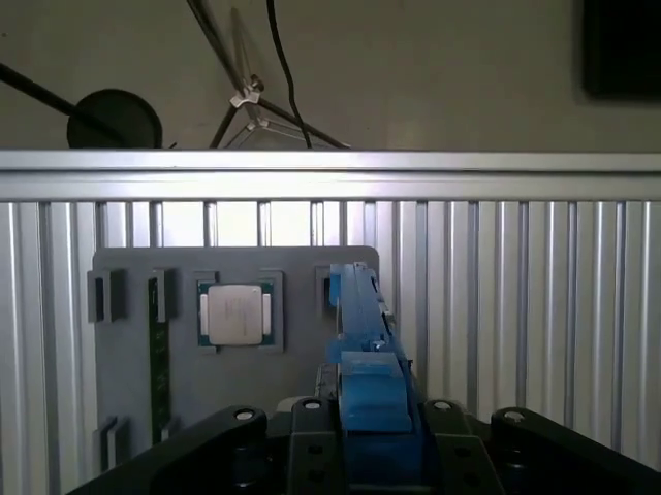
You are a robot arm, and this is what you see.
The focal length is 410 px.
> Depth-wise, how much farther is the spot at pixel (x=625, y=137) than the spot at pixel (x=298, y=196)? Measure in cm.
Just about 87.9 cm.
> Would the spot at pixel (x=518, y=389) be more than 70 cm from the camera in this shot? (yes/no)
no
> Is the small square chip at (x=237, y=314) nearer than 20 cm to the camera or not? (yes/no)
no
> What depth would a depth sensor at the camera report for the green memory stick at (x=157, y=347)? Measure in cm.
It's roughly 28.1 cm from the lens.
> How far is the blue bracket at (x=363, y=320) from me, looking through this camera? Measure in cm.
Looks like 17.7 cm.
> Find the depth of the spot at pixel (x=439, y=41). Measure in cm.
I'd estimate 115.1 cm.
